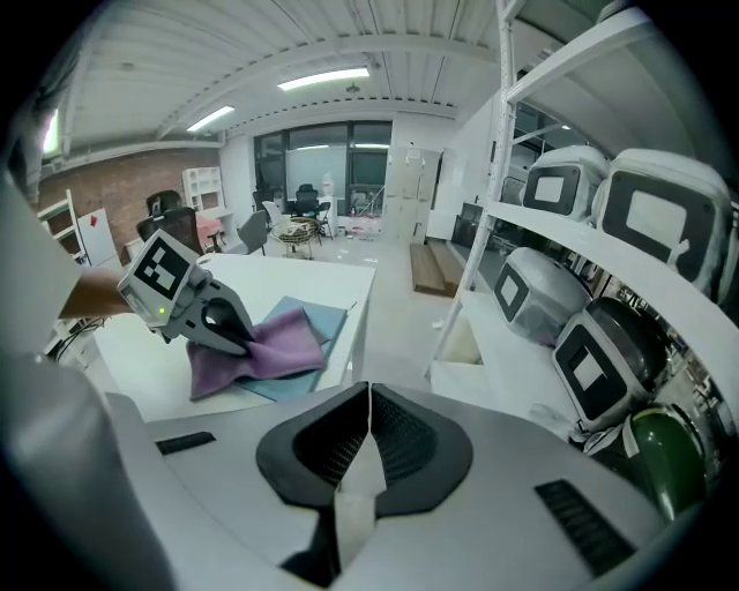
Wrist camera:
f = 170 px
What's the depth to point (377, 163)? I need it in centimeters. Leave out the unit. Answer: 316.4
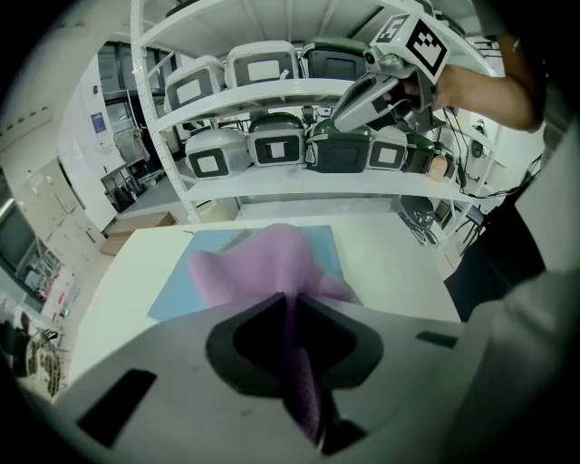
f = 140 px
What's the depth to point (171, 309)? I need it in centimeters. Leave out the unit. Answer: 11.0
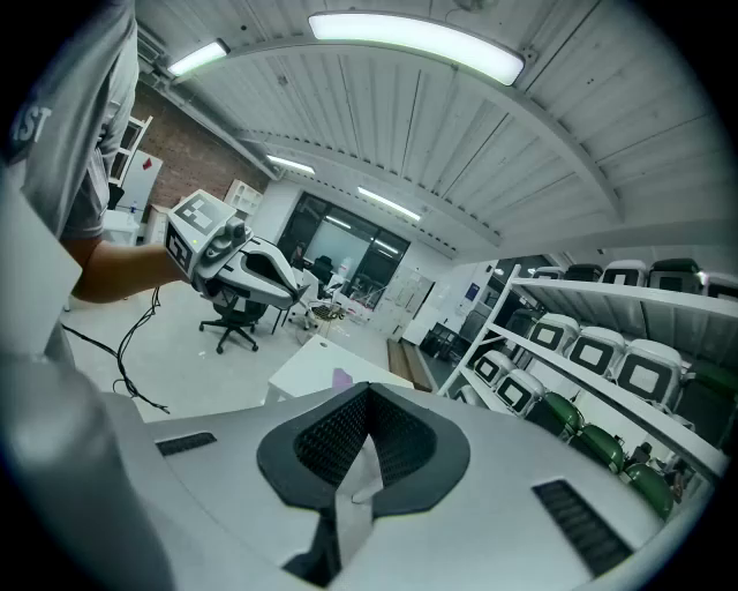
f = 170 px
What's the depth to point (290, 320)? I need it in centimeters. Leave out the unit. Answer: 275.6
